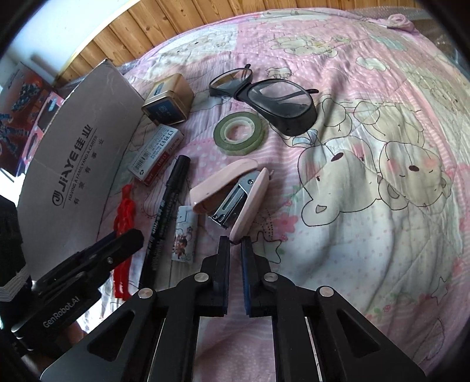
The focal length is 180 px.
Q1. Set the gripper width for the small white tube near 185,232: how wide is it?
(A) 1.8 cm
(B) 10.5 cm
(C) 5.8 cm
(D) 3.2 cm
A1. A

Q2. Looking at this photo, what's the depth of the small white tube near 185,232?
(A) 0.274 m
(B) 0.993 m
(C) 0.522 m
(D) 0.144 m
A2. D

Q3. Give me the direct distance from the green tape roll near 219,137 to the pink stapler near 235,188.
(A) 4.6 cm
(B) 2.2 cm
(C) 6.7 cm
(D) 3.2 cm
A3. C

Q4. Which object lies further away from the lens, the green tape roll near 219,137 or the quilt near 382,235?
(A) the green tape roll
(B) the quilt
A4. A

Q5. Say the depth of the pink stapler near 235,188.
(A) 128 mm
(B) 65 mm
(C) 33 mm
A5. A

